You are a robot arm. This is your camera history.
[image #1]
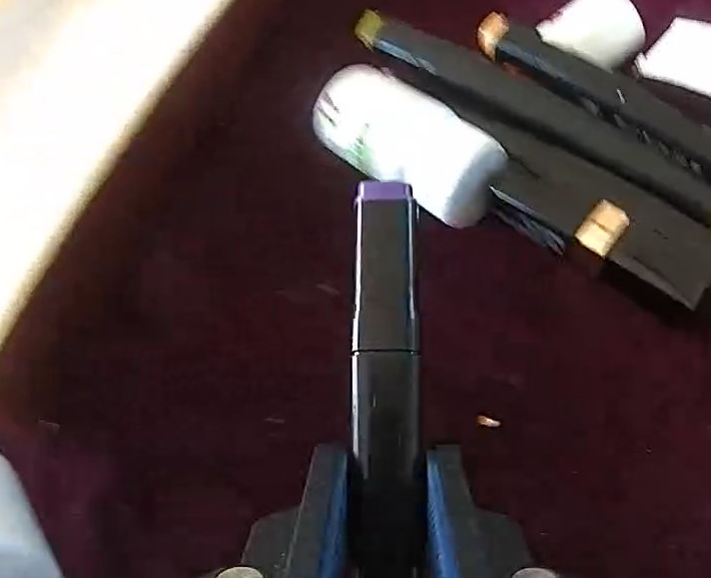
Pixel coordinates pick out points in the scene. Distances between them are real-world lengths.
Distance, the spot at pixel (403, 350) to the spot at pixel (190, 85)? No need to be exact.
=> 6 inches
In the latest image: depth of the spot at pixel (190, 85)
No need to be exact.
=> 9 inches
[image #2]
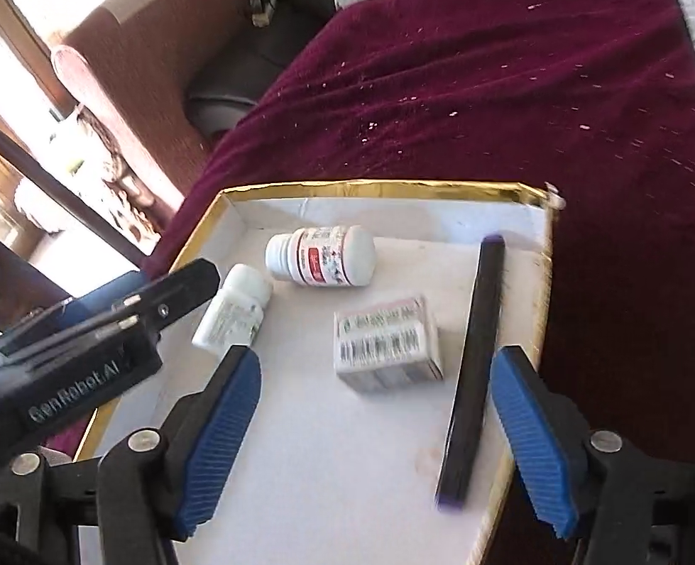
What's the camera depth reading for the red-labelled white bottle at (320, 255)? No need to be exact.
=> 9 inches
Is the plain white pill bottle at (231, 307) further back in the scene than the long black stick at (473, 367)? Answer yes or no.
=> yes
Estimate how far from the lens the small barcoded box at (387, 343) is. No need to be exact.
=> 8 inches
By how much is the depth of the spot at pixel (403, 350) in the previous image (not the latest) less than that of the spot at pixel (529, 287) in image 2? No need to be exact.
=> 4 inches
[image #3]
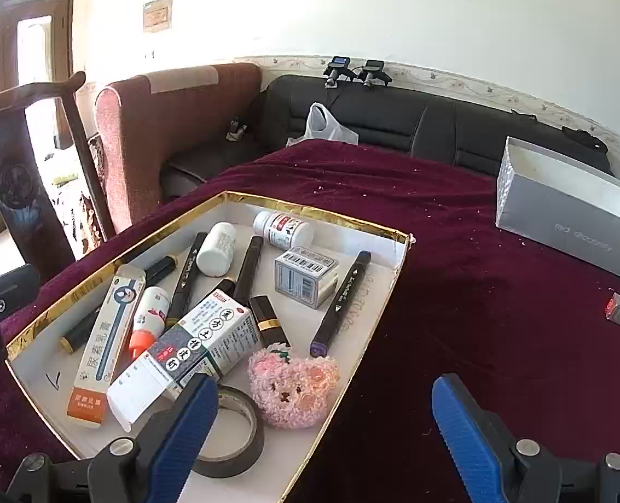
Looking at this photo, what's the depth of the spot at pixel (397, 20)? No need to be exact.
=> 54 inches
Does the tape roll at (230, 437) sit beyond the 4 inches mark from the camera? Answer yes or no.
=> yes
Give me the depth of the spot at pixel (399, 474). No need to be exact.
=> 6 inches
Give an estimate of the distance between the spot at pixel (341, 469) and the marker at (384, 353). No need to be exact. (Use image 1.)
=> 1 inch
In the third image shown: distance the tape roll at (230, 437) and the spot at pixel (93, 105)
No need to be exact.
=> 129 inches
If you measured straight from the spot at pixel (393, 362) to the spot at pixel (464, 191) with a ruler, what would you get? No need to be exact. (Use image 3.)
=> 17 inches
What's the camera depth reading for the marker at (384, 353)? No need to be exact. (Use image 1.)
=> 5 inches
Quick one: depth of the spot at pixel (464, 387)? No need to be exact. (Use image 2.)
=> 8 inches
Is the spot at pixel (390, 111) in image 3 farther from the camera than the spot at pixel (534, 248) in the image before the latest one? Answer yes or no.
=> yes
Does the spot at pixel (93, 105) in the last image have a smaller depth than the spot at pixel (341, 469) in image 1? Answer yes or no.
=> no
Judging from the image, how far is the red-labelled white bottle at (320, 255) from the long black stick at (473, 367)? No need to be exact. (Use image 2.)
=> 4 inches
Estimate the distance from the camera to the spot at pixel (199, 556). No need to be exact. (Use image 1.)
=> 6 inches
